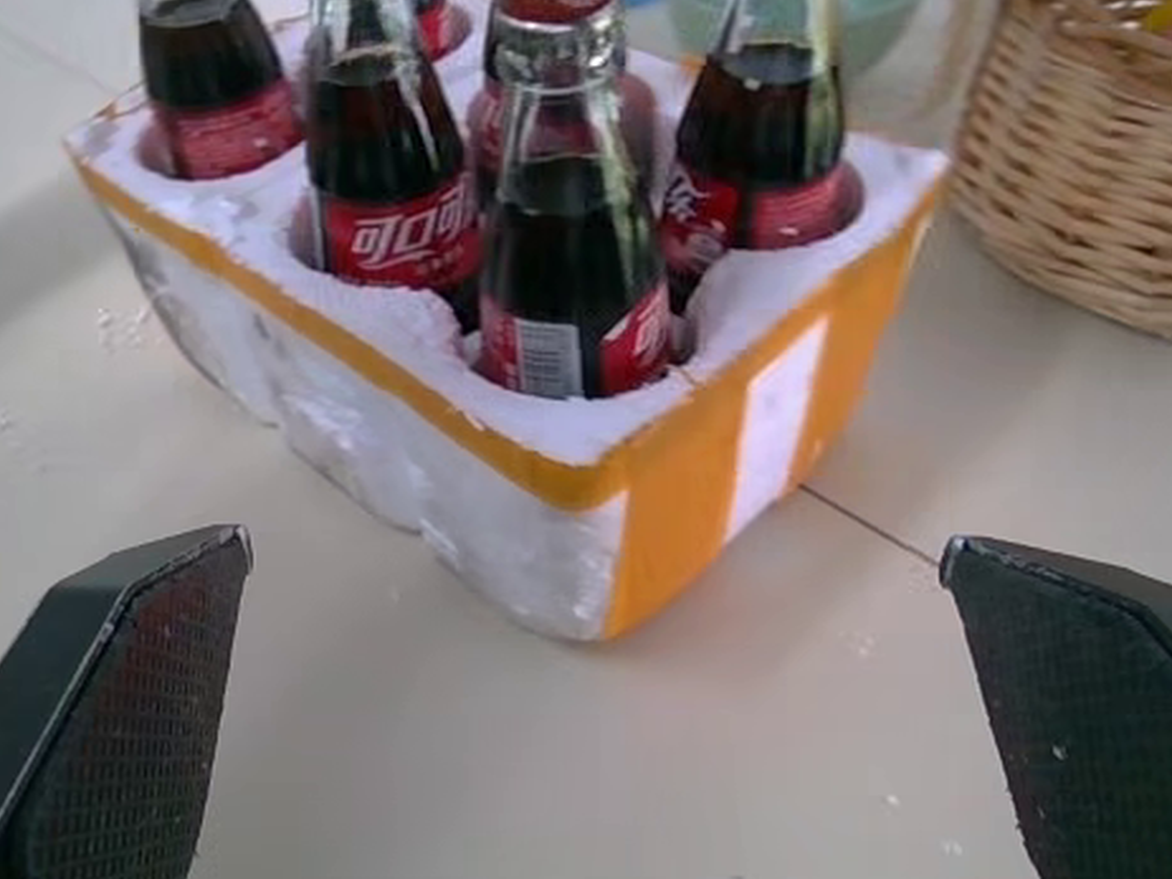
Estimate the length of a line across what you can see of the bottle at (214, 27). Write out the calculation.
Physical size ~ 3.9 cm
Opposite edges: (143, 50), (257, 14)
Apparent size = sqrt((257 - 143)**2 + (50 - 14)**2) = 120 px
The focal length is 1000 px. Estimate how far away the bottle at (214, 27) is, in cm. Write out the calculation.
Distance = focal length * physical size / apparent size = 1000 * 3.9 / 120 = 32.5 cm
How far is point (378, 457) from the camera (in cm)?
31.6
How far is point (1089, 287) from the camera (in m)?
0.373
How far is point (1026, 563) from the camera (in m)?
0.089
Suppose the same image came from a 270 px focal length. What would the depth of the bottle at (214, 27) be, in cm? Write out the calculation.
Distance = focal length * physical size / apparent size = 270 * 3.9 / 120 = 8.8 cm
